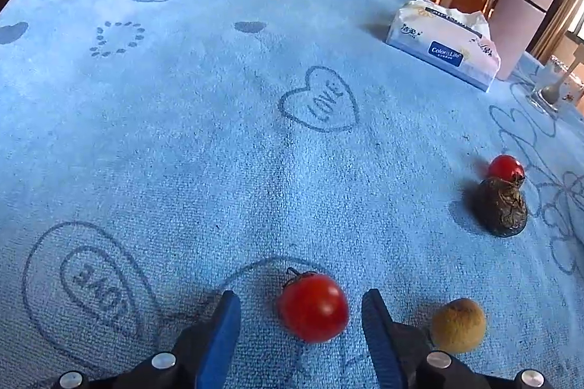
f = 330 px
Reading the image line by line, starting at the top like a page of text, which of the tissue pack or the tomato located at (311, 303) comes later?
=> the tomato
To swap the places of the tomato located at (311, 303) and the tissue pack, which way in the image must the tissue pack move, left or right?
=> left
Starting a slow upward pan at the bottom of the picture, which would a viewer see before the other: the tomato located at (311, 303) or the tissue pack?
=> the tomato
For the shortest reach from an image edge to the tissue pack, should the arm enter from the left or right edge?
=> right
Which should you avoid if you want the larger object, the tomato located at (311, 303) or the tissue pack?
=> the tomato
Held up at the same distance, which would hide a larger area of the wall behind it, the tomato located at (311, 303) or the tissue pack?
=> the tissue pack
